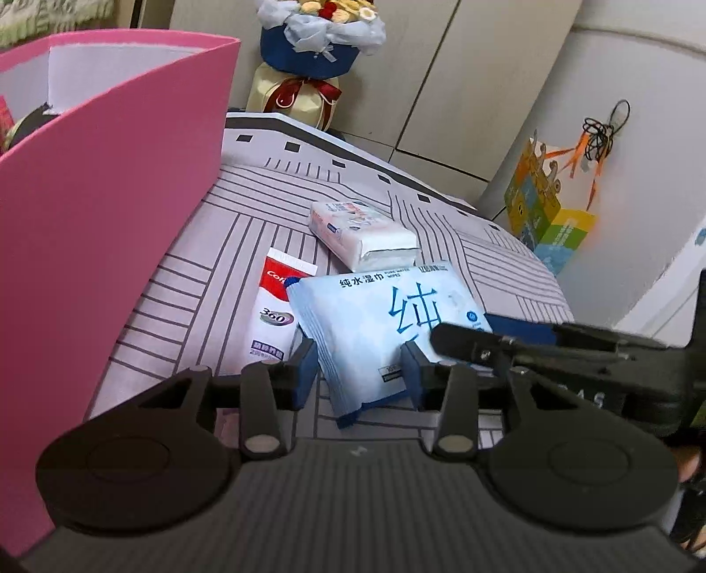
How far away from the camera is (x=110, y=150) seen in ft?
0.271

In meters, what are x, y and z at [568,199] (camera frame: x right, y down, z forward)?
(0.408, -0.141, 0.531)

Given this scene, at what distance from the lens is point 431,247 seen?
282mm

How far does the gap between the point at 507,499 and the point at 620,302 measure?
628 millimetres

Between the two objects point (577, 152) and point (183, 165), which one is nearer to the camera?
point (183, 165)

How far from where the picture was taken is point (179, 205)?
17.3cm

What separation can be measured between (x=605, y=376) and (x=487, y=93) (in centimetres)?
92.4

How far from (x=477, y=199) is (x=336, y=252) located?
96.5 centimetres

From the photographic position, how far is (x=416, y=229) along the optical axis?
29.5 centimetres

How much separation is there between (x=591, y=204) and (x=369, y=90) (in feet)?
2.009

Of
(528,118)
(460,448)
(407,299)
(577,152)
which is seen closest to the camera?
(460,448)

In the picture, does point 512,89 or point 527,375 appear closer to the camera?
point 527,375

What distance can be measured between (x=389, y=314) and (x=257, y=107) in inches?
23.96

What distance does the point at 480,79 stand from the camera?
2.479ft

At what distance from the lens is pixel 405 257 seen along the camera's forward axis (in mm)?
195

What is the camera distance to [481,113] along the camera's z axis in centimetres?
82.9

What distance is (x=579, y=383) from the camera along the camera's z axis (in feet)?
0.319

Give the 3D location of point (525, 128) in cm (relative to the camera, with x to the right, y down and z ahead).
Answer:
(53.2, -45.1, 86.8)

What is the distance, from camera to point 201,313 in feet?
0.527

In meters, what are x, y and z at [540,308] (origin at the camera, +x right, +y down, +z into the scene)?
(0.182, 0.036, 0.288)

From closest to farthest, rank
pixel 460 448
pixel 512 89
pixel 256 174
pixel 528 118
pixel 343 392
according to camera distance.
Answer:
pixel 460 448
pixel 343 392
pixel 256 174
pixel 512 89
pixel 528 118

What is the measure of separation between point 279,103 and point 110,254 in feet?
1.909

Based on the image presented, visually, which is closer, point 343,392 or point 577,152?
point 343,392
